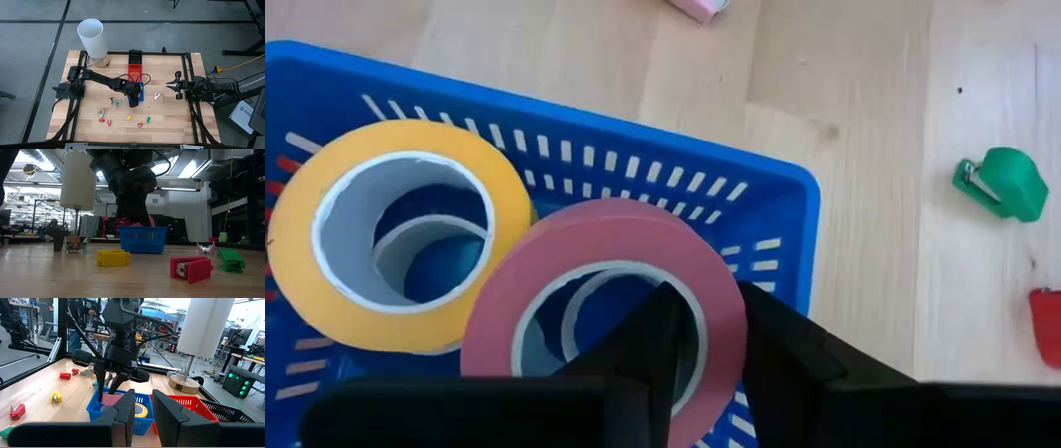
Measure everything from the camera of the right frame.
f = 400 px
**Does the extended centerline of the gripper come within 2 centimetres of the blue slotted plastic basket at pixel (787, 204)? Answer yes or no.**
No.

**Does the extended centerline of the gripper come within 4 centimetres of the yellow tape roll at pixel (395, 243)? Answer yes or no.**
No.

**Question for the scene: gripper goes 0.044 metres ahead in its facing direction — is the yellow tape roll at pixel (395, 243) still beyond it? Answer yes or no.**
No.

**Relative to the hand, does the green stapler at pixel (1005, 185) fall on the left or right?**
Right.

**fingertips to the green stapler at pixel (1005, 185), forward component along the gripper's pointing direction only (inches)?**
~3.4 inches.

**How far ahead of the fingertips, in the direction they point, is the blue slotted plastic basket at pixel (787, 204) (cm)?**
~2.6 centimetres.

